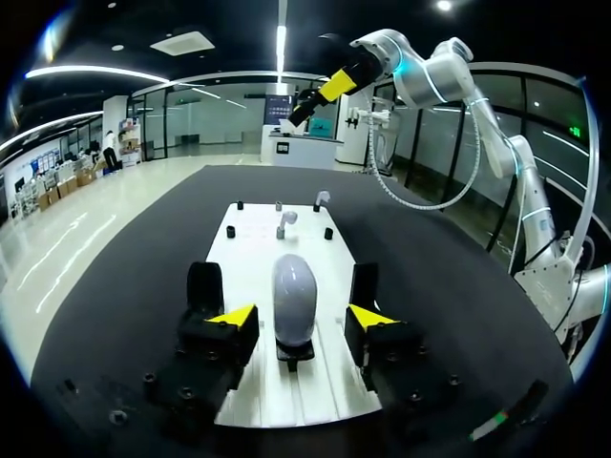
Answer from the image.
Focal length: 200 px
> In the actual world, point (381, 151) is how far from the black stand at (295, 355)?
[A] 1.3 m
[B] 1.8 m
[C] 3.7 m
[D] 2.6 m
[C] 3.7 m
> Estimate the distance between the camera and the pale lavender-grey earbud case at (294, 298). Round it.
0.1 m
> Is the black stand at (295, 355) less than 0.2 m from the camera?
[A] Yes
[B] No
[A] Yes
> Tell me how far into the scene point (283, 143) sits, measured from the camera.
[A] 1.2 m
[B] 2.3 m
[B] 2.3 m
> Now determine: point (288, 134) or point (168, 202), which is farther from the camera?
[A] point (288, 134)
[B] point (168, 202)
[A] point (288, 134)
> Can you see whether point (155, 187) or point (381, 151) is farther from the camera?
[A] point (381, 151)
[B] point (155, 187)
[A] point (381, 151)
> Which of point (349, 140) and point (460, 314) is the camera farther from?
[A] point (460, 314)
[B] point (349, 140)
[B] point (349, 140)
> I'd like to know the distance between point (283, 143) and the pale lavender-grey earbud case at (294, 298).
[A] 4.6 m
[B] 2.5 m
[B] 2.5 m
